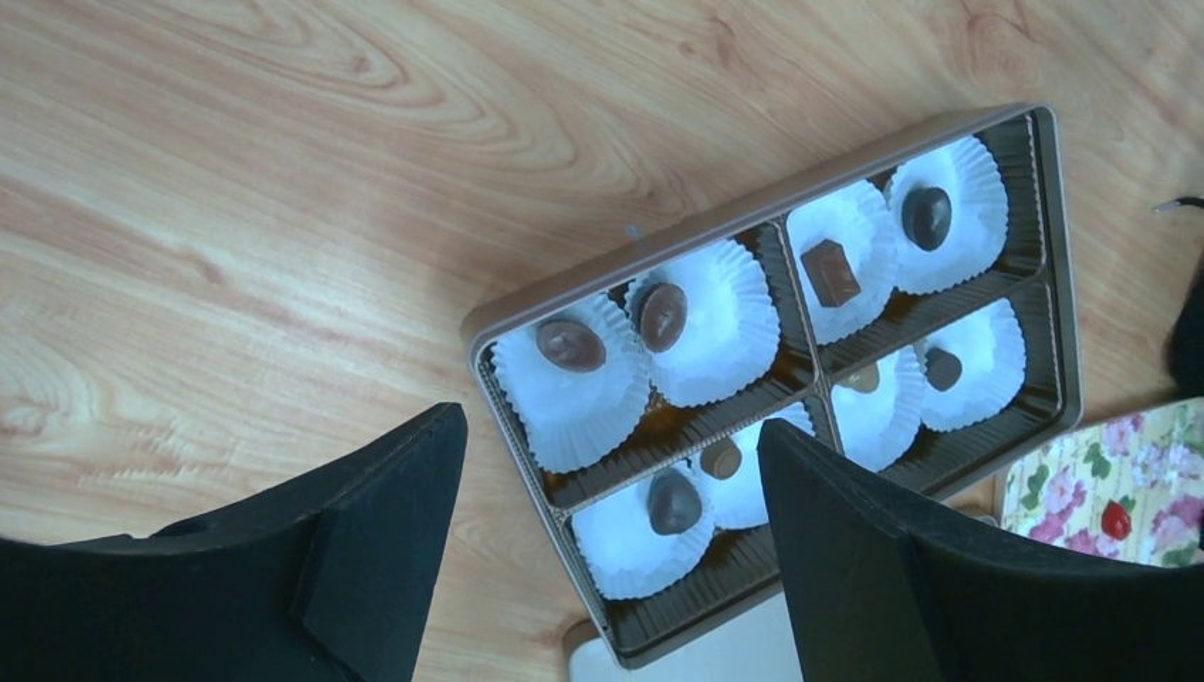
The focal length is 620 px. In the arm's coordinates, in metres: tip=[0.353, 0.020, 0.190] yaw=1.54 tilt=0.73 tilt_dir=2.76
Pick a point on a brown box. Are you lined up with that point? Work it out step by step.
Brown box: pixel (645, 625)
Going straight down, the gripper lands at: (511, 316)
Gap right in the picture ≈ 0.067 m
Gap up in the picture ≈ -0.171 m
Picture right, in the arm's axes = (cos(yaw), sin(yaw)) = (cos(1.54), sin(1.54)) = (0.031, 1.000)
Picture up, in the arm's axes = (-sin(yaw), cos(yaw)) = (-1.000, 0.031)
Move = gap right × picture right + gap up × picture up = 0.067 × (0.031, 1.000) + (-0.171) × (-1.000, 0.031) = (0.173, 0.062) m
Target = tip + move = (0.353, 0.020) + (0.173, 0.062) = (0.526, 0.082) m
Length of the move = √(0.173² + 0.062²) = 0.184 m
Lined up (within 0.02 m)? 0.184 ≥ 0.02, so no
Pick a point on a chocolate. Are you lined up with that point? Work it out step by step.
Chocolate: pixel (825, 263)
Going straight down, the gripper lands at: (511, 316)
Gap right in the picture ≈ 0.172 m
Gap up in the picture ≈ 0.028 m
Picture right, in the arm's axes = (cos(yaw), sin(yaw)) = (cos(1.54), sin(1.54)) = (0.031, 1.000)
Picture up, in the arm's axes = (-sin(yaw), cos(yaw)) = (-1.000, 0.031)
Move = gap right × picture right + gap up × picture up = 0.172 × (0.031, 1.000) + 0.028 × (-1.000, 0.031) = (-0.023, 0.173) m
Target = tip + move = (0.353, 0.020) + (-0.023, 0.173) = (0.330, 0.193) m
Length of the move = √((-0.023)² + 0.173²) = 0.175 m
Lined up (within 0.02 m)? 0.175 ≥ 0.02, so no
